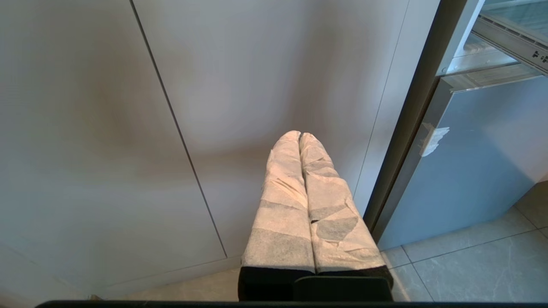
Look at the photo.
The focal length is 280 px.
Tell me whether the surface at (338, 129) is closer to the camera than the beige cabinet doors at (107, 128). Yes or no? no
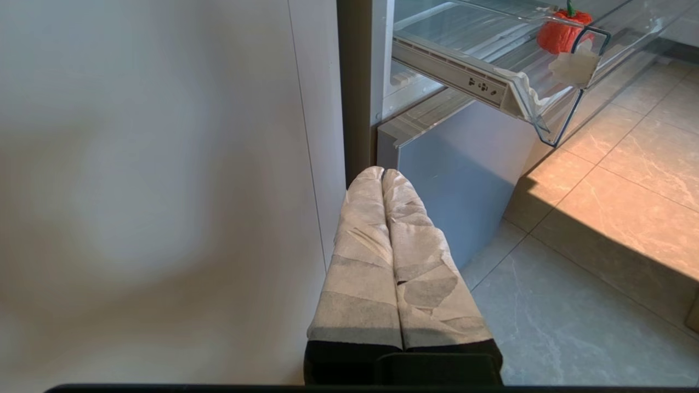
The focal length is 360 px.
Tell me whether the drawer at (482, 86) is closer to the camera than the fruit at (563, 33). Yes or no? yes
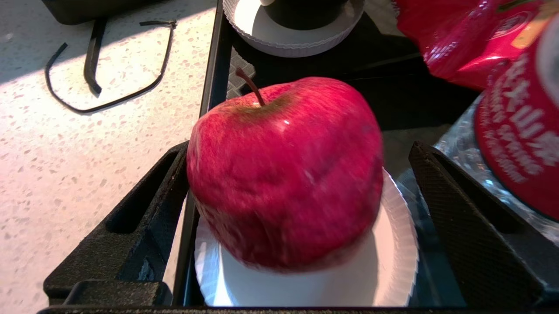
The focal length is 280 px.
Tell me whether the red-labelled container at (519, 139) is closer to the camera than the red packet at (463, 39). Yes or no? yes
